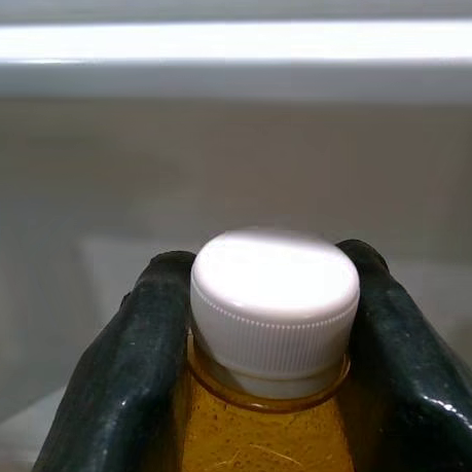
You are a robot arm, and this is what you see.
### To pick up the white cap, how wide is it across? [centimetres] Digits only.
2.5

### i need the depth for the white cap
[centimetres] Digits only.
6.2

